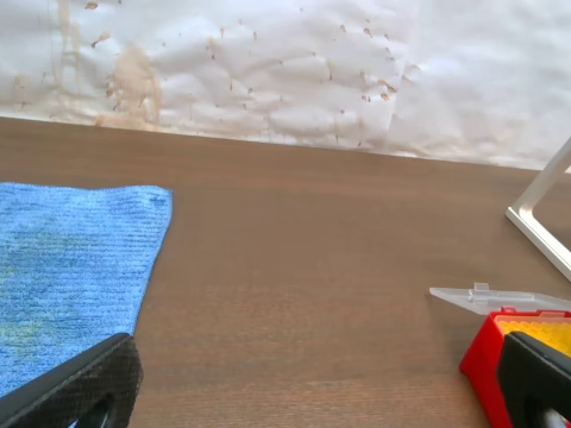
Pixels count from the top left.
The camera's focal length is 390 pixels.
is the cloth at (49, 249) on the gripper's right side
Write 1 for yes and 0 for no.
0
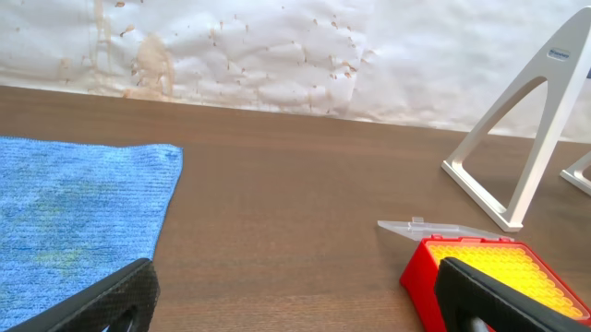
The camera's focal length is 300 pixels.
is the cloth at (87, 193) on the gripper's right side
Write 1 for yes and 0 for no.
0
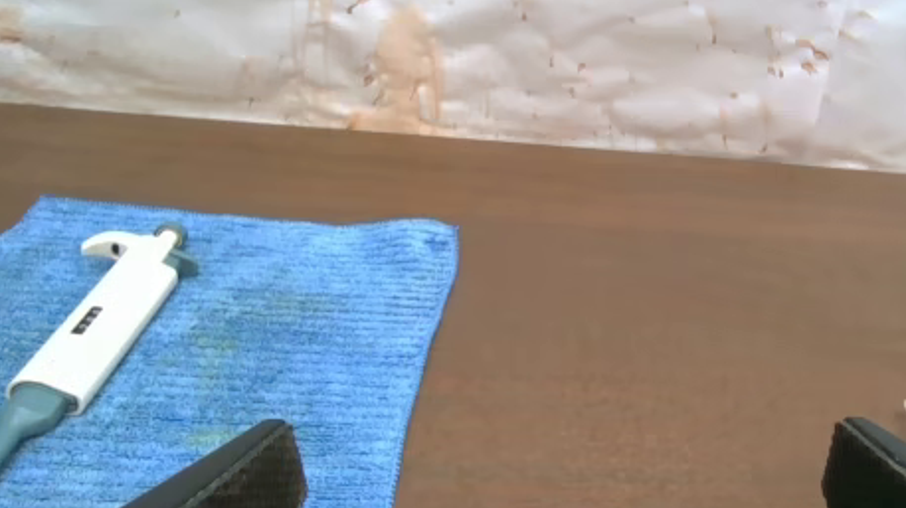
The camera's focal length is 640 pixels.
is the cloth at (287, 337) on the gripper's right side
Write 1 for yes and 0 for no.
0
